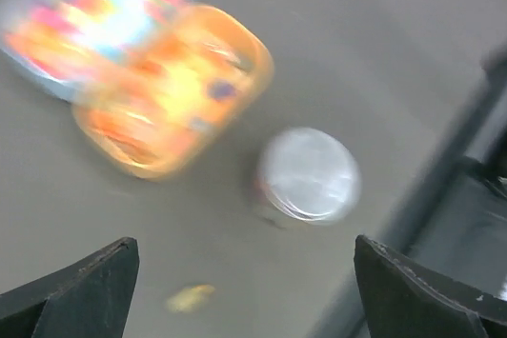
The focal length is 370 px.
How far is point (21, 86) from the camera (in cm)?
35.7
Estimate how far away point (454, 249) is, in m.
0.418
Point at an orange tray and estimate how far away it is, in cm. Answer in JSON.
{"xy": [202, 20], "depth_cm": 39.1}
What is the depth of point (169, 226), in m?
0.354
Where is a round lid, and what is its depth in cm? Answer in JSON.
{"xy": [310, 172], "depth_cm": 32.8}
